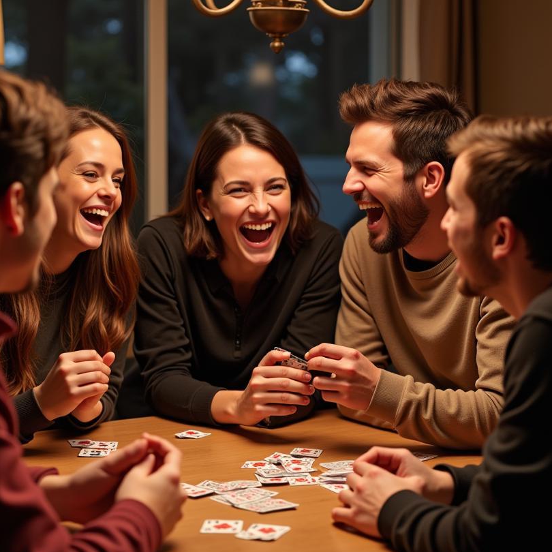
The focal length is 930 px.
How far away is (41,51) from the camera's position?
5.18m

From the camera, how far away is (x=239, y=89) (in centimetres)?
577

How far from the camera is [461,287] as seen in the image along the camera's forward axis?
1.59 meters

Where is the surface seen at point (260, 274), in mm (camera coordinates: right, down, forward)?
(-47, -5, 2849)

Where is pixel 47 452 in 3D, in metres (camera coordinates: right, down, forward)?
(-0.53, 0.41, 2.17)

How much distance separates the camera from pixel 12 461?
3.94 ft

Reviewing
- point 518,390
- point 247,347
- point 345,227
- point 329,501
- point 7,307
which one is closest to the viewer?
point 518,390

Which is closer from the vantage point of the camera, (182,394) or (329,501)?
(329,501)

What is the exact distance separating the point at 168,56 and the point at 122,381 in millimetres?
3168

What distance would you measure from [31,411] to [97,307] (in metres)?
0.42

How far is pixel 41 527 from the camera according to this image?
121cm

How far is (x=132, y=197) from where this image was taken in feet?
8.93

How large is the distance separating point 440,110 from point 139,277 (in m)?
0.97

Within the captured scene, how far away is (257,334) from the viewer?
2.79 metres

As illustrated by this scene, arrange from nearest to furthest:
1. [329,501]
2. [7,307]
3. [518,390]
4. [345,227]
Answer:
[518,390] < [329,501] < [7,307] < [345,227]

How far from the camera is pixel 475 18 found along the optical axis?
539 cm

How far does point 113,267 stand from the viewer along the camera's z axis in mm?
2569

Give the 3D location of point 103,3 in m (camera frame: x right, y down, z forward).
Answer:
(-0.97, -1.53, 5.23)

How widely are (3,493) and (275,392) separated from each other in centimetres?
117

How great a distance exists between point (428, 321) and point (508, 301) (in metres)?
0.92

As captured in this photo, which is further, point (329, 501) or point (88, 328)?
point (88, 328)

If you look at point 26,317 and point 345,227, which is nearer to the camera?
point 26,317

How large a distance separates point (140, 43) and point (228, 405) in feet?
10.9
